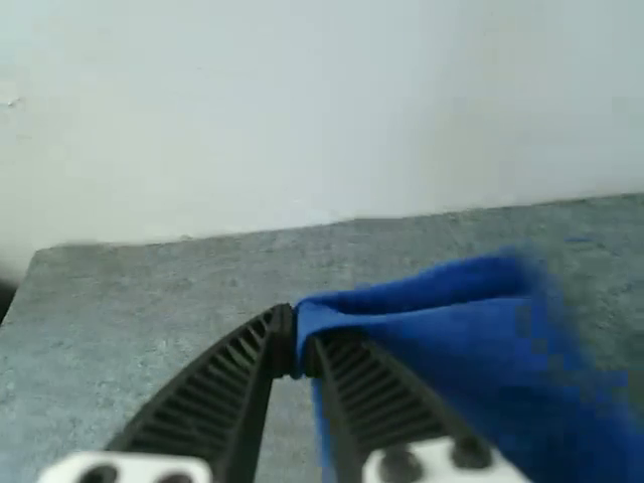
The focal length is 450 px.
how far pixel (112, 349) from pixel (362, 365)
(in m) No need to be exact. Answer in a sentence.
Pixel (362, 365) lies at a distance from pixel (112, 349) of about 0.40 m.
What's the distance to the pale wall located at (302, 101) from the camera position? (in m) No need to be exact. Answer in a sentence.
Measured from the camera, the pale wall located at (302, 101) is 0.34 m away.
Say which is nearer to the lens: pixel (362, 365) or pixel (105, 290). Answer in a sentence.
When pixel (362, 365) and pixel (105, 290) are compared by distance to the camera, the closer is pixel (362, 365).
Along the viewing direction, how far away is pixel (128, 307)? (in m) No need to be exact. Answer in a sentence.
From where the picture was taken, pixel (128, 307) is about 0.46 m away.
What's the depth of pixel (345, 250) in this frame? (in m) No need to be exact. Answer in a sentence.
Relative to the camera, pixel (345, 250) sits at a depth of 0.43 m.
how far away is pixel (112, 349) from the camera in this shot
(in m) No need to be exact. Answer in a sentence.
Seen from the camera, pixel (112, 349) lies at a depth of 0.44 m.
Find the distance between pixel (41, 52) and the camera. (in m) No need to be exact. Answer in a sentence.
Seen from the camera, pixel (41, 52) lies at a depth of 0.30 m.
